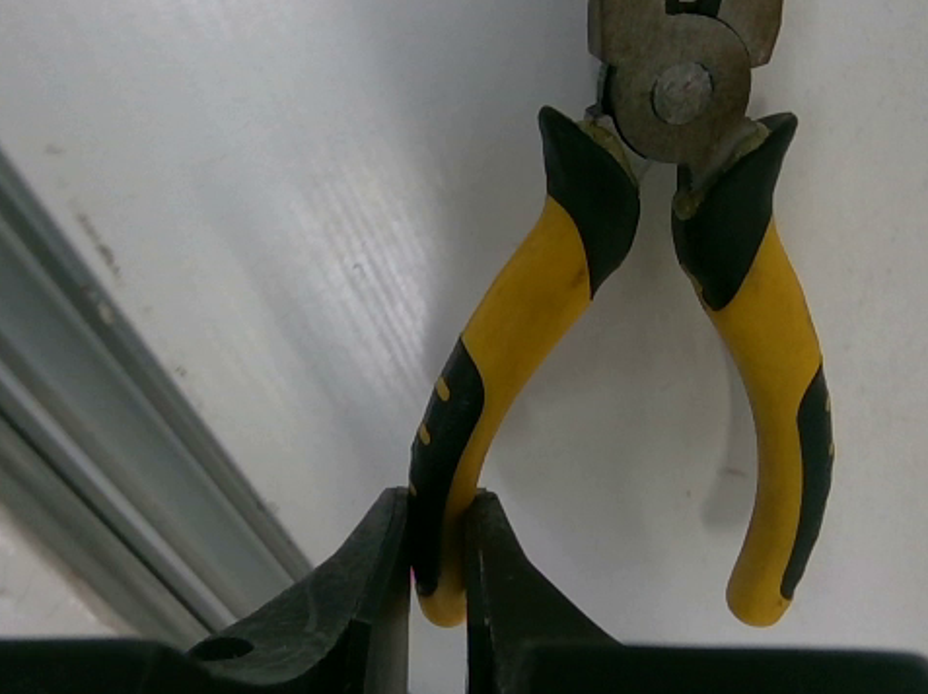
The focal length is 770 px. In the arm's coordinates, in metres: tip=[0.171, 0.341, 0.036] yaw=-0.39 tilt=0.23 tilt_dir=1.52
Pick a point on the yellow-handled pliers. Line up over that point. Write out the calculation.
Yellow-handled pliers: at (679, 57)
Spot straight below the gripper: (440, 508)
Error right in the picture ~ 0.032 m
Error up in the picture ~ 0.083 m
Picture right, in the arm's axes = (cos(yaw), sin(yaw)) = (cos(-0.39), sin(-0.39)) = (0.925, -0.380)
Picture up, in the arm's axes = (-sin(yaw), cos(yaw)) = (0.380, 0.925)
Move = error right * picture right + error up * picture up = 0.032 * (0.925, -0.380) + 0.083 * (0.380, 0.925) = (0.061, 0.065) m
Goal = tip + move = (0.171, 0.341) + (0.061, 0.065) = (0.232, 0.406) m
Length of the move = sqrt(0.061**2 + 0.065**2) = 0.089 m
Lined up before moving (within 0.02 m)? 0.089 >= 0.02, so no
